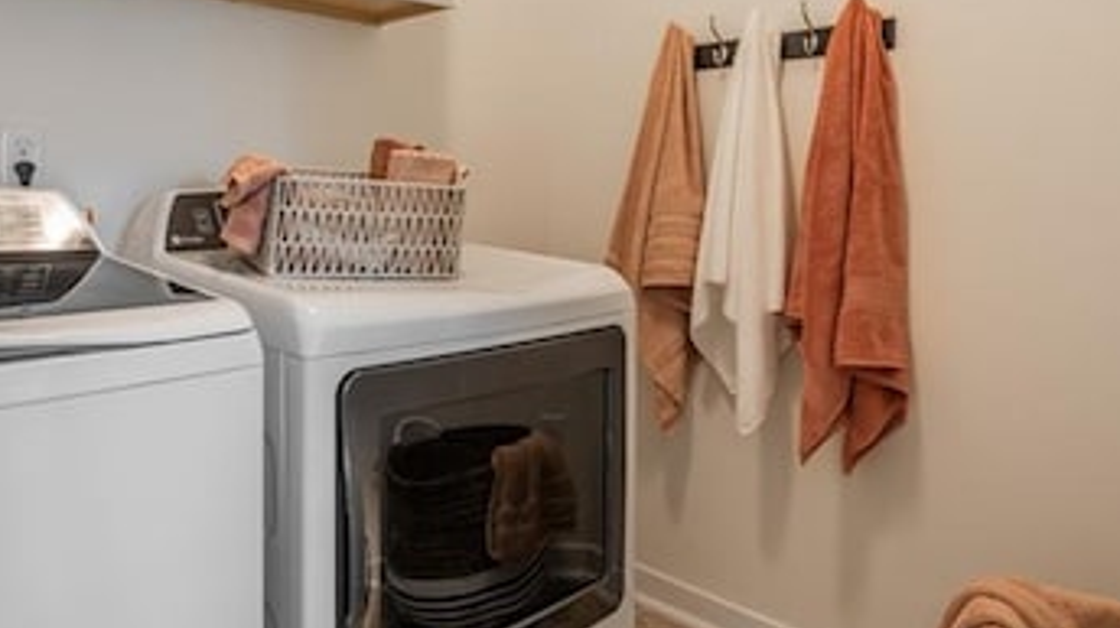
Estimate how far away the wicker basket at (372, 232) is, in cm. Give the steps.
Endpoints: (262, 225), (462, 240)
Actual size ≈ 33.7 cm
Apparent size = √((462 - 262)² + (240 - 225)²) = 201 px
Focal length ≈ 840 px
Distance = focal length · actual size / apparent size = 840 · 33.7 / 201 = 140.8 cm
